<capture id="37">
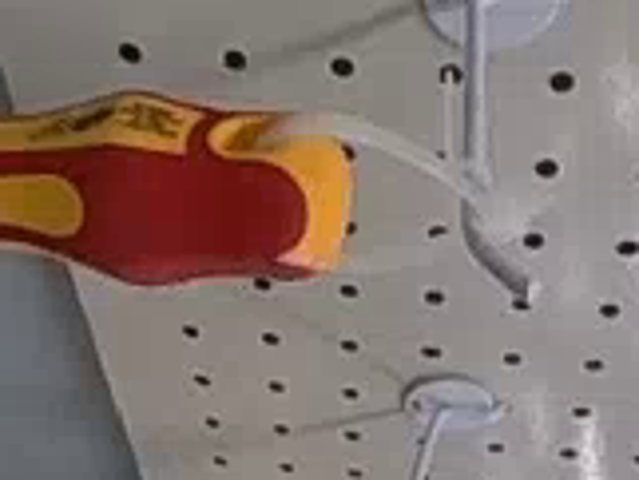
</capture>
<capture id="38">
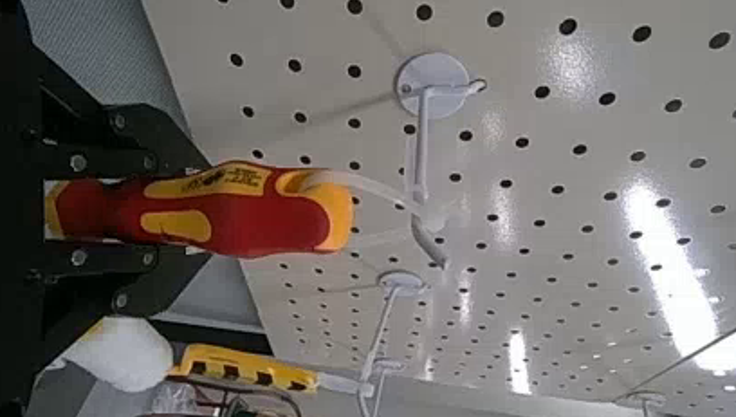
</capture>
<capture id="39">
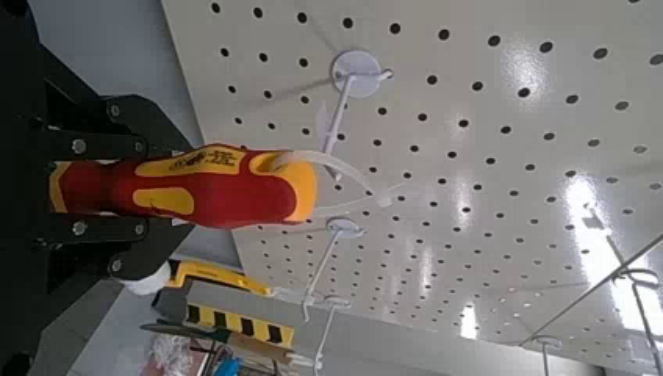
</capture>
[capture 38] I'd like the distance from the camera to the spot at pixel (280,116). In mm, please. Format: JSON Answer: {"estimate_mm": 210}
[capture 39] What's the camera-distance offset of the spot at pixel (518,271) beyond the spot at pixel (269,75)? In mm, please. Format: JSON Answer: {"estimate_mm": 105}
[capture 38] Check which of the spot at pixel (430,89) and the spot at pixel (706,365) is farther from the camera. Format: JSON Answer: {"estimate": "spot at pixel (706,365)"}
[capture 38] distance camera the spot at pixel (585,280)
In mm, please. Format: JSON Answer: {"estimate_mm": 276}
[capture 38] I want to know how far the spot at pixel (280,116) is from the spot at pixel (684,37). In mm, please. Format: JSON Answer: {"estimate_mm": 181}
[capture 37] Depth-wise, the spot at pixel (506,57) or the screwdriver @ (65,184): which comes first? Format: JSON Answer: {"estimate": "screwdriver @ (65,184)"}
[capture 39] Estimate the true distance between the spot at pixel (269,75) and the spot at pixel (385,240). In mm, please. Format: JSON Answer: {"estimate_mm": 201}
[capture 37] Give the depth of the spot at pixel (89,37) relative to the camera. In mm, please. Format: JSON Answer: {"estimate_mm": 236}
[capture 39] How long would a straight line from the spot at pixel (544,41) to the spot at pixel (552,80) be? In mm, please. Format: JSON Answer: {"estimate_mm": 26}
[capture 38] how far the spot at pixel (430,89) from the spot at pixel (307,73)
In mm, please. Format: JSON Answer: {"estimate_mm": 59}
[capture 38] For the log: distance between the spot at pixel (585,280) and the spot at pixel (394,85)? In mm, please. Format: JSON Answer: {"estimate_mm": 201}
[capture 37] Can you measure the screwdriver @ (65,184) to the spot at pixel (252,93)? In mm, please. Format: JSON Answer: {"estimate_mm": 107}
